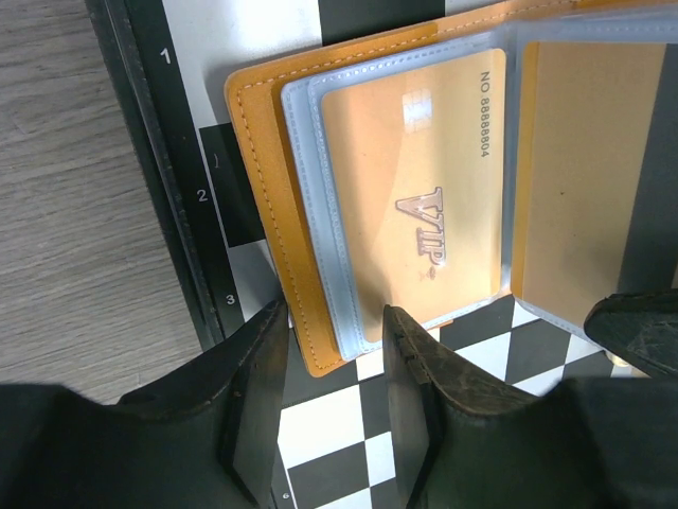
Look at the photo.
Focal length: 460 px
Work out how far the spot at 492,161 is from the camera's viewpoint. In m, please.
Somewhere near 0.138 meters.
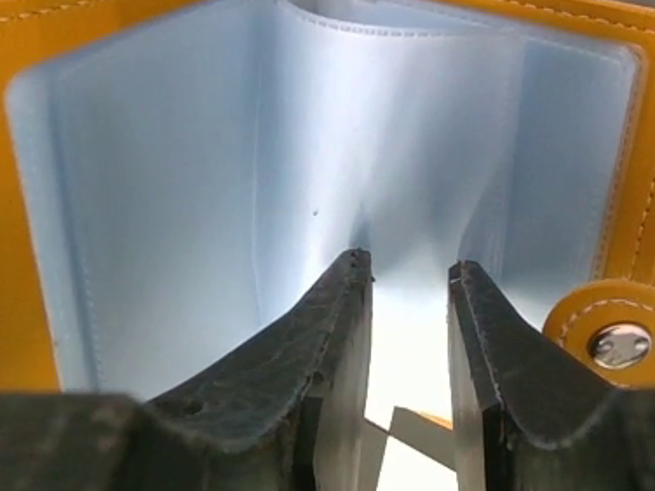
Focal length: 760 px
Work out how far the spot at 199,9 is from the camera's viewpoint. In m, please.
Somewhere near 0.122 meters.
